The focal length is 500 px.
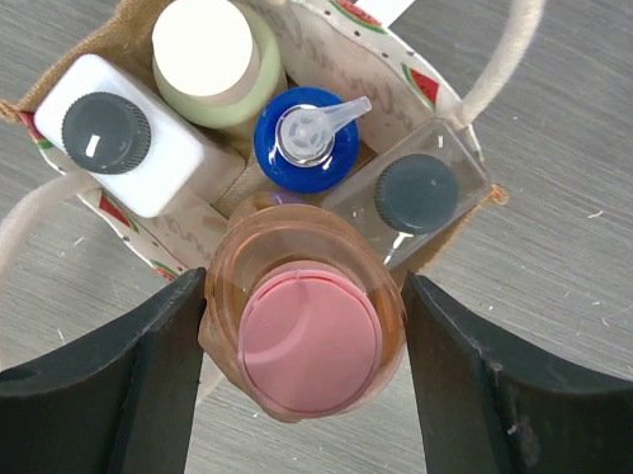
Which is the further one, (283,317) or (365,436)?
(365,436)

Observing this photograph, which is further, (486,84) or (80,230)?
(80,230)

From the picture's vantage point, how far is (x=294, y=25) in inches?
10.85

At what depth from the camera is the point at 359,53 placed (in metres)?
0.265

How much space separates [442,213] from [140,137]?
0.136 meters

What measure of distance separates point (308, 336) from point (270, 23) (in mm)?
223

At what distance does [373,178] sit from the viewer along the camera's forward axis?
0.232 m

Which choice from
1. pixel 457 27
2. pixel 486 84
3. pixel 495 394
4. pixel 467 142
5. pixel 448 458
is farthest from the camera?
pixel 457 27

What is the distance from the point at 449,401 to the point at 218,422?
1.165 ft

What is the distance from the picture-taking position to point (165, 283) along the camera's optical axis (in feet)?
1.320

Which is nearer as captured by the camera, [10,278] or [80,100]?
[80,100]

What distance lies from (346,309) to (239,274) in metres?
0.038

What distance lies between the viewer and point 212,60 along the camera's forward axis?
0.231m

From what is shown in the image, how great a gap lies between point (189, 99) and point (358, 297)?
178 mm

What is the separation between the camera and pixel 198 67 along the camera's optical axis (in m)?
0.232

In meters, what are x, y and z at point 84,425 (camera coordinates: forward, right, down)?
(0.071, -0.033, 0.027)

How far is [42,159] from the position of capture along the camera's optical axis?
1.280ft

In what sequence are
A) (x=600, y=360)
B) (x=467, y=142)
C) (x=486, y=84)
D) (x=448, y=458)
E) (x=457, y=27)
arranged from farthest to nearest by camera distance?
(x=600, y=360) → (x=457, y=27) → (x=467, y=142) → (x=486, y=84) → (x=448, y=458)

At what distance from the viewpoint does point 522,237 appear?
1.316 feet

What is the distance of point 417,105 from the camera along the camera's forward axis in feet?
0.869

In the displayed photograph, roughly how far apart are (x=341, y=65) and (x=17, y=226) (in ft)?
0.621

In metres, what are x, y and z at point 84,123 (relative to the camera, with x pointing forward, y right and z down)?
(0.210, -0.099, -0.049)

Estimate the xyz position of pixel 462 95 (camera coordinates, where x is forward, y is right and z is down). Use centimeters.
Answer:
(38.8, 11.5, -11.1)
